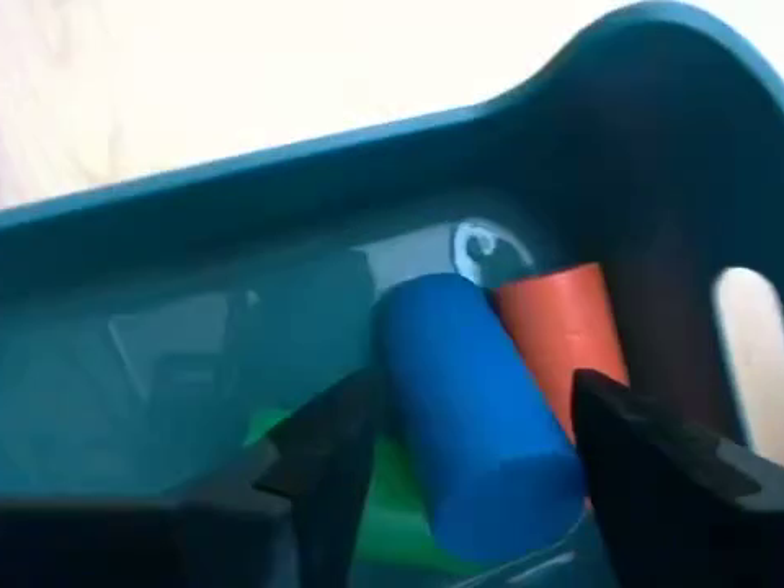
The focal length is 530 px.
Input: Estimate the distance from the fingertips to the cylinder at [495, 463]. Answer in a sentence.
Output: The gap from the gripper tips to the cylinder at [495, 463] is around 22 millimetres.
